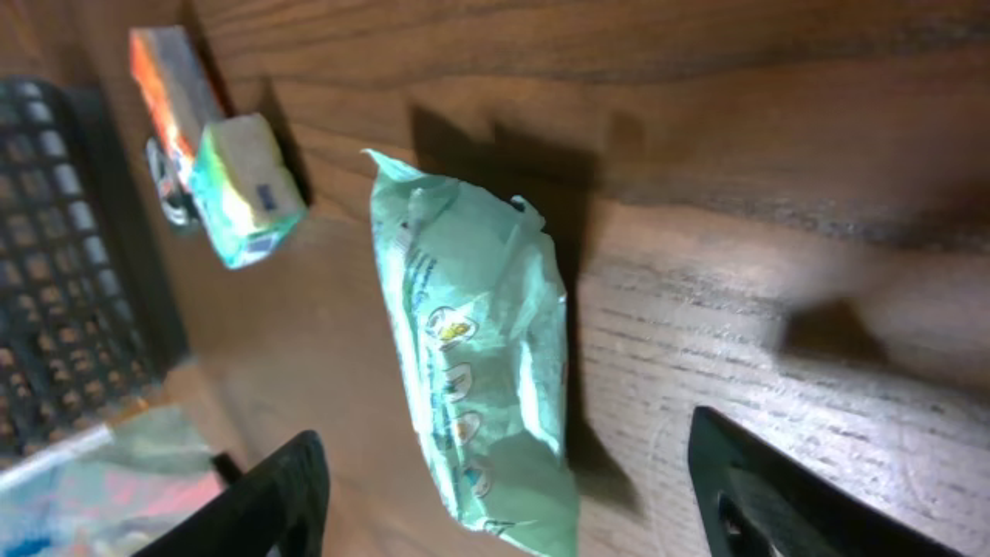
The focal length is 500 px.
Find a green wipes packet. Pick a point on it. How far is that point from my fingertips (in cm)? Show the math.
Where the fingertips would meet: pixel (489, 460), depth ~ 9.5 cm
Green wipes packet: pixel (472, 288), depth ~ 11.4 cm
Ahead = object depth - fingertip depth = 11.4 - 9.5 = 1.9 cm
Right of the fingertips ~ -0.4 cm
Down from the fingertips ~ -3.2 cm
Total distance = sqrt(ahead**2 + right**2 + down**2) = sqrt(1.9**2 + (-0.4)**2 + (-3.2)**2) = 3.7 cm
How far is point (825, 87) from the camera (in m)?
0.08
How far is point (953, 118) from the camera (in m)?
0.07
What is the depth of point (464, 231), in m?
0.12
